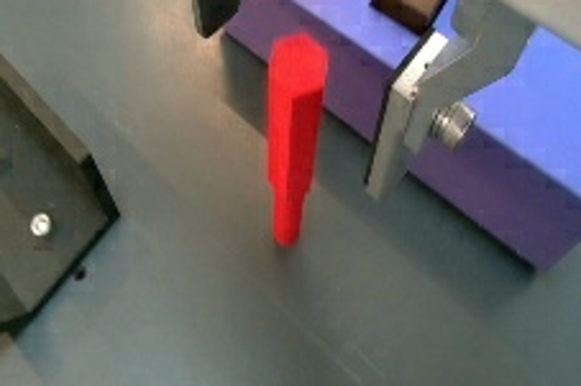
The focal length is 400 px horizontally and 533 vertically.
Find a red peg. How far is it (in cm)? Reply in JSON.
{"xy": [298, 67], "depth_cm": 13.8}
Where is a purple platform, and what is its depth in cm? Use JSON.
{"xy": [533, 169], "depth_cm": 17.8}
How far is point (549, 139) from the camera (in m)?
0.182
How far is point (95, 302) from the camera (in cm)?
20.5
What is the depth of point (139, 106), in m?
0.258
